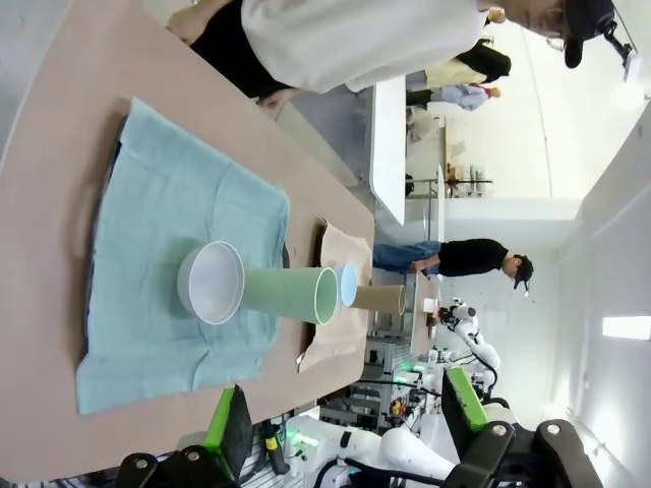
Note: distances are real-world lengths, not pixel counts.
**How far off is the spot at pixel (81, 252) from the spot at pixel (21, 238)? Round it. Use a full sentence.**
Measured point to point, the spot at pixel (21, 238) and the spot at pixel (81, 252) are 3 inches apart.

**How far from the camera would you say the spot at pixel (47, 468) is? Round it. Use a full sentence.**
The spot at pixel (47, 468) has a depth from the camera of 11 inches.

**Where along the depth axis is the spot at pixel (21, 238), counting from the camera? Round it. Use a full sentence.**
The spot at pixel (21, 238) appears at a camera distance of 12 inches.

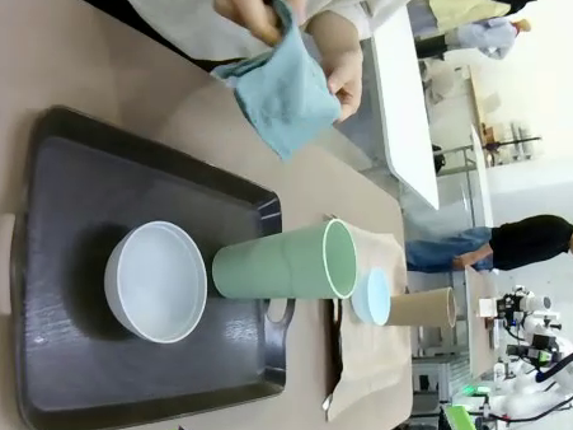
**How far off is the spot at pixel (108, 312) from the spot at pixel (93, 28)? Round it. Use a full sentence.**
Measured point to point, the spot at pixel (93, 28) and the spot at pixel (108, 312) are 13 inches apart.

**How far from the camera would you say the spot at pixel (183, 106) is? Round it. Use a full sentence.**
The spot at pixel (183, 106) has a depth from the camera of 24 inches.

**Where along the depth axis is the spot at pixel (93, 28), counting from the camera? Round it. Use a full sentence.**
The spot at pixel (93, 28) appears at a camera distance of 19 inches.

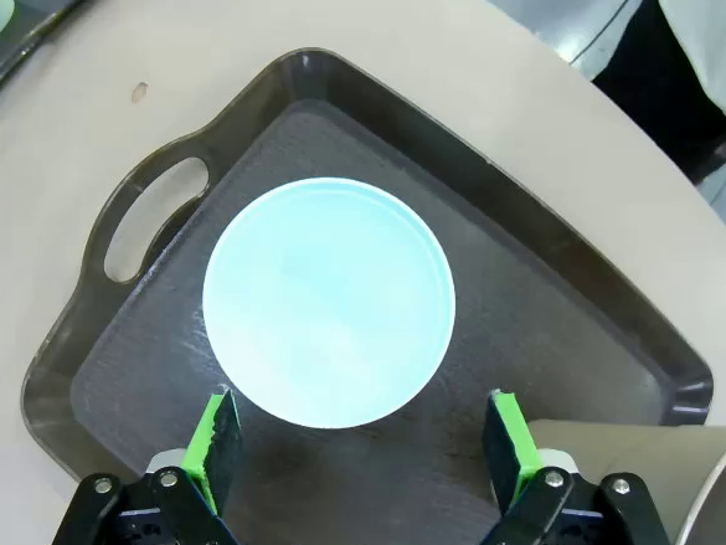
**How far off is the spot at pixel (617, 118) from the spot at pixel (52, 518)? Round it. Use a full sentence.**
Measured point to point, the spot at pixel (52, 518) and the spot at pixel (617, 118) are 20 inches apart.

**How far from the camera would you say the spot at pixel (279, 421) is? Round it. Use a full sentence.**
The spot at pixel (279, 421) has a depth from the camera of 9 inches.

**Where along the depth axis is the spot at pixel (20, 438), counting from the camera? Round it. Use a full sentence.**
The spot at pixel (20, 438) appears at a camera distance of 8 inches.

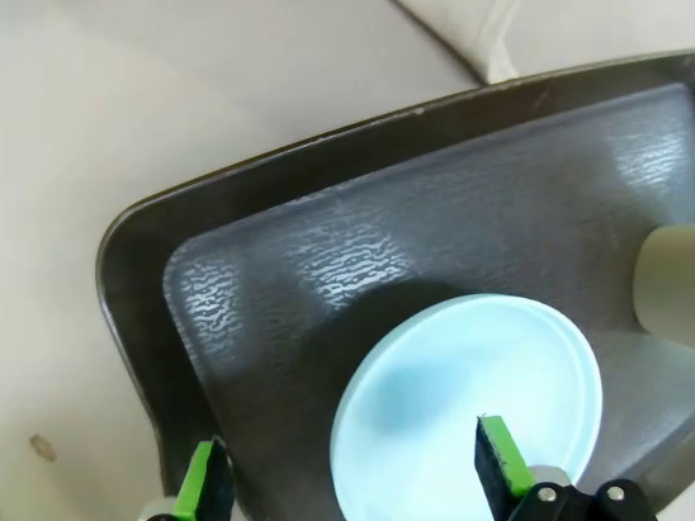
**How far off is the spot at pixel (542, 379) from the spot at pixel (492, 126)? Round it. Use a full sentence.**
Measured point to point, the spot at pixel (492, 126) and the spot at pixel (542, 379) are 5 inches apart.

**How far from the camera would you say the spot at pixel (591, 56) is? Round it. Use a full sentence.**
The spot at pixel (591, 56) has a depth from the camera of 10 inches.

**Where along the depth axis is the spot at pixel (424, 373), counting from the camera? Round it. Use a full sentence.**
The spot at pixel (424, 373) appears at a camera distance of 6 inches.

